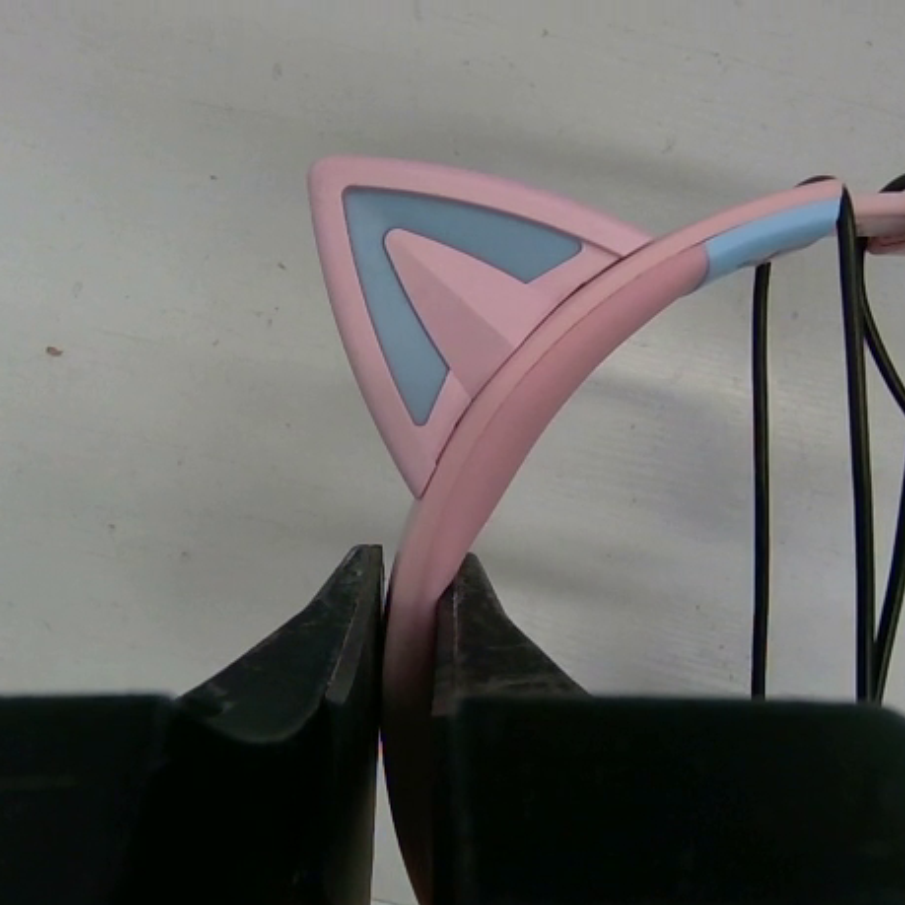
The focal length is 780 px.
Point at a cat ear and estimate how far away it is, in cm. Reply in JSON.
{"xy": [446, 261], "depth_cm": 11.9}
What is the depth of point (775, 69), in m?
0.321
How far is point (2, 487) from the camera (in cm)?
33.8
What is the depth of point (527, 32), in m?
0.322
